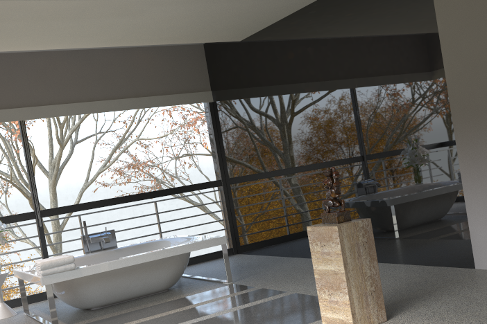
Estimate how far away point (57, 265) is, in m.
5.655
